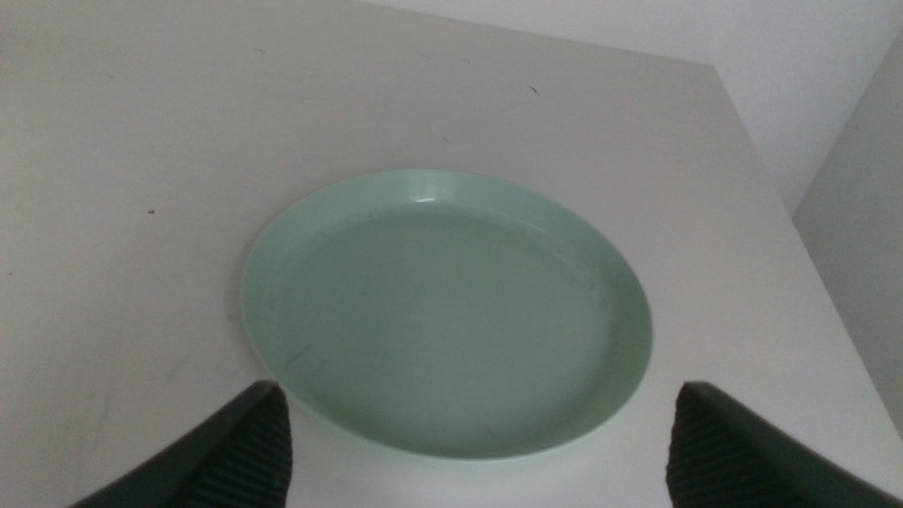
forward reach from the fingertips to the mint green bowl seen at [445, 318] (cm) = 18.0
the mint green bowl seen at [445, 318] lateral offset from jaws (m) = 0.011 left
